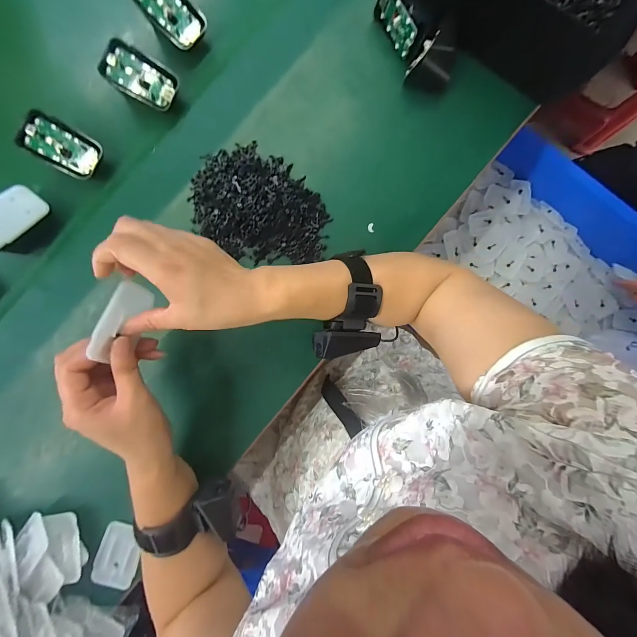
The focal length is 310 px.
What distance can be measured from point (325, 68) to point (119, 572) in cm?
60.3

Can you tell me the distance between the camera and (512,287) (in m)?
0.623

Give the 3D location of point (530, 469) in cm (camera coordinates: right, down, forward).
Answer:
(10.9, 7.7, 16.1)

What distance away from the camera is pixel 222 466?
343 millimetres

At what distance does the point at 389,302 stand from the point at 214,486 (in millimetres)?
245

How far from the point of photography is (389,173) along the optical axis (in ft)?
1.211

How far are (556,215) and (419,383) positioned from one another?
504 mm

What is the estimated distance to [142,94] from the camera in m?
0.330

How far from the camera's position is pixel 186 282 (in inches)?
9.46

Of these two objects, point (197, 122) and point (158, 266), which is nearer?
point (158, 266)

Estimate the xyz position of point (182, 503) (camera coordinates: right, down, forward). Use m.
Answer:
(-0.127, 0.172, 0.293)

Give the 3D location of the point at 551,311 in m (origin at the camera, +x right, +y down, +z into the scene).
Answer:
(0.484, -0.015, 0.650)

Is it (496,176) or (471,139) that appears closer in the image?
(471,139)

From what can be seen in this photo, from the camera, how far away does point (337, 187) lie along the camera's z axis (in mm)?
366

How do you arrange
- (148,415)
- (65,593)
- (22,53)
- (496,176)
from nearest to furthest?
1. (148,415)
2. (65,593)
3. (22,53)
4. (496,176)

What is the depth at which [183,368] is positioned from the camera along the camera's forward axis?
0.357 metres

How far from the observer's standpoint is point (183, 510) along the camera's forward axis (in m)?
0.291

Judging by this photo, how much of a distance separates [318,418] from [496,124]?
41.8cm

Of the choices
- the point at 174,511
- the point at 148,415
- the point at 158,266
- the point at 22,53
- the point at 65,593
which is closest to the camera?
the point at 158,266

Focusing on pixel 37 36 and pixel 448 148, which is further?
pixel 37 36

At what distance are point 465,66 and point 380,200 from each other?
0.575 ft

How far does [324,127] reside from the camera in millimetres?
362

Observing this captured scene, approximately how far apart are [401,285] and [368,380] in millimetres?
177
